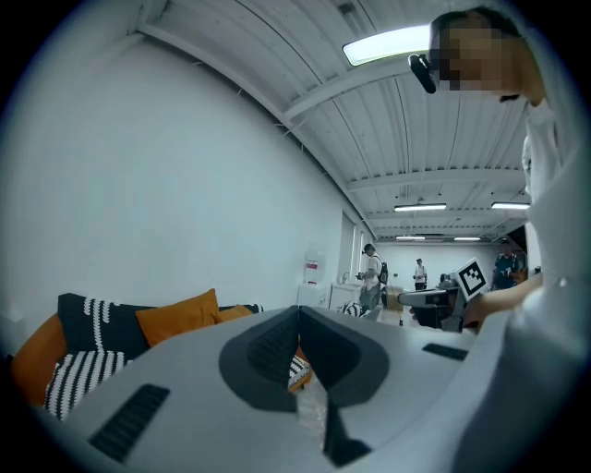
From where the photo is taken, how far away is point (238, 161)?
3.782 feet

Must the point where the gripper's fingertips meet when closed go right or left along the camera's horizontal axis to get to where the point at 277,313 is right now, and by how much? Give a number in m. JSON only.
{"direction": "left", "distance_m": 0.022}

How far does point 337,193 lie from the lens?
2844 millimetres

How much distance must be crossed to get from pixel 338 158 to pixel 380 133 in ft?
2.753

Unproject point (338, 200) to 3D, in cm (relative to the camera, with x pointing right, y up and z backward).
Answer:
(90.3, 79.0, -285.5)

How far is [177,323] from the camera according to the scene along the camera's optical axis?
1.895 feet

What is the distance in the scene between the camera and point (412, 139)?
1416 millimetres

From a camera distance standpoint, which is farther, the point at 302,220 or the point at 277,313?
the point at 302,220

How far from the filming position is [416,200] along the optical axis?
2.831 metres

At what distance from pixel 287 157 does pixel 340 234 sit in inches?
73.30

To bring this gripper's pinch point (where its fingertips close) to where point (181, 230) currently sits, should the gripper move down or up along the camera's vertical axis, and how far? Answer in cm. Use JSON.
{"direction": "up", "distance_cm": 10.4}

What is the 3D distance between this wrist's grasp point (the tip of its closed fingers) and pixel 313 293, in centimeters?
165.0

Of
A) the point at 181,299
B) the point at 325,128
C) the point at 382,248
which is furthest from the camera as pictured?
the point at 382,248

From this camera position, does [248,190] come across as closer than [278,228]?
Yes

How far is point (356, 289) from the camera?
231.0 cm

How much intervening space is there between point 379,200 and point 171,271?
4138mm

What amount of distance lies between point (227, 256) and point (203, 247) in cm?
21.3

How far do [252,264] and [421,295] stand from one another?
1.250 meters

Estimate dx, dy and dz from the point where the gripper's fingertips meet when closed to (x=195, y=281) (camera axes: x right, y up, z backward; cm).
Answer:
(-74.9, -26.7, -75.8)

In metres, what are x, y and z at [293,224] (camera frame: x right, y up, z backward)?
(-0.038, 0.172, -1.724)

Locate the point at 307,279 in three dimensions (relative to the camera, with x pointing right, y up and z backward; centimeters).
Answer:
(14.4, -55.8, -180.8)

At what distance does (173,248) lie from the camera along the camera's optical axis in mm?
764

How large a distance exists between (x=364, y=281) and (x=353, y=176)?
2.182 metres

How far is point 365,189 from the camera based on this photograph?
2.733 m

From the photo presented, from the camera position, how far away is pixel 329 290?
245.6 cm

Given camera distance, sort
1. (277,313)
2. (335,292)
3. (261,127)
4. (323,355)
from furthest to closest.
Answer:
1. (335,292)
2. (261,127)
3. (277,313)
4. (323,355)

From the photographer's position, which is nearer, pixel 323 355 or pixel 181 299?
pixel 323 355
